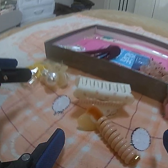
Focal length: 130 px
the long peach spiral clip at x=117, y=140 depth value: 4.5 inches
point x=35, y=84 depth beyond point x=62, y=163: 4.0 inches
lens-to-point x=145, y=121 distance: 5.7 inches
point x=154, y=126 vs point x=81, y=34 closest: Point x=154, y=126
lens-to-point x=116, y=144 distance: 4.4 inches
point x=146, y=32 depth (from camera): 19.7 inches
